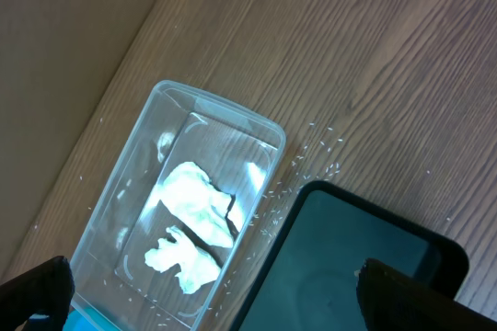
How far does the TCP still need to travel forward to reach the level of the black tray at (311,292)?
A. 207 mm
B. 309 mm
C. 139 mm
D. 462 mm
A.
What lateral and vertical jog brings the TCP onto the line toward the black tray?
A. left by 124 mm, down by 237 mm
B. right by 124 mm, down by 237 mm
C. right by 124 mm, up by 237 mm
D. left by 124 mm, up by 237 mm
B.
